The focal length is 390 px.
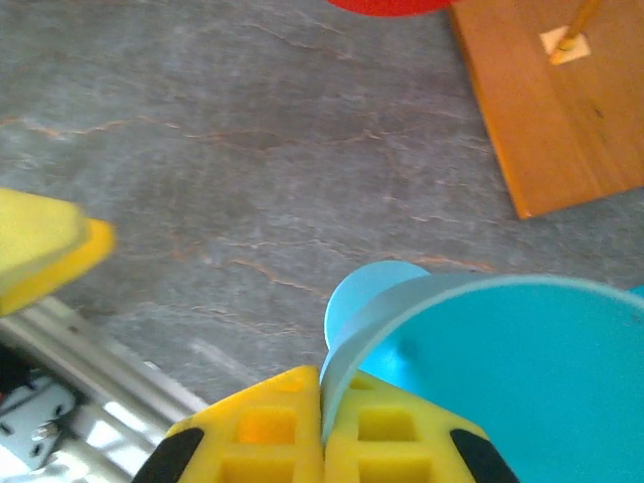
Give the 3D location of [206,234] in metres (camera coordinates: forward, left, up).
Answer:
(0.315, 0.096, 0.003)

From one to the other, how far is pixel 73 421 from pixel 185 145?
0.797ft

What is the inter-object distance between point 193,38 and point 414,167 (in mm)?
221

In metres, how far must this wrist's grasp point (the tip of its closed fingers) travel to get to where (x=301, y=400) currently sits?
0.022

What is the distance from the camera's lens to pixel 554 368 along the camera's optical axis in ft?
0.343

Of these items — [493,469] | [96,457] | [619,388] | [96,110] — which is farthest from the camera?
[96,110]

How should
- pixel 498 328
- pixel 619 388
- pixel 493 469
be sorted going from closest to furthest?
pixel 493 469 → pixel 619 388 → pixel 498 328

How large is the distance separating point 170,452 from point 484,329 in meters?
0.092

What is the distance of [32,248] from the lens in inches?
5.14

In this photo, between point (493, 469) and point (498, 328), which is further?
point (498, 328)

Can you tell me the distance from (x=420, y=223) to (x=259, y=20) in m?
0.217

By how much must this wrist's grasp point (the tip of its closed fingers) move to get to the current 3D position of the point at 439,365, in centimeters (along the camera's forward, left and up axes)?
(3.4, -3.6, -0.6)

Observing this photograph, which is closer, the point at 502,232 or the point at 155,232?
the point at 502,232

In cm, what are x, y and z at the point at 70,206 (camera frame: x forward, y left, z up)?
(14.4, 9.4, 1.2)

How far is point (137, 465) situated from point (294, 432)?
309mm

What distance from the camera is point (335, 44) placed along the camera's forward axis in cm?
31.4

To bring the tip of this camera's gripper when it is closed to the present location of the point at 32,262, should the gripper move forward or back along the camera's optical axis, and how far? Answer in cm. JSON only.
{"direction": "forward", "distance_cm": 3.7}

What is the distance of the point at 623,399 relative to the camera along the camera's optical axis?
9.2 cm

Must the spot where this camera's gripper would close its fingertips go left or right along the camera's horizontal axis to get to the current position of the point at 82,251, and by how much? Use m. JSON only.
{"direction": "left", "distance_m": 0.121}

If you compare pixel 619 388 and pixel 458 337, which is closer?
pixel 619 388

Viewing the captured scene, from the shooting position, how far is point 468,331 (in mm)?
120

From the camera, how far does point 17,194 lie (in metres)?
0.131

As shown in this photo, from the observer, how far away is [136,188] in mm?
331

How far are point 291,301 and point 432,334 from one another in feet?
0.591

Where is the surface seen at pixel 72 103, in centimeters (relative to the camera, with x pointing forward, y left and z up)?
(35.3, 22.9, 12.2)

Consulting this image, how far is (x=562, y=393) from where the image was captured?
0.340 ft

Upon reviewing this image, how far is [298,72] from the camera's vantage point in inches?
12.46
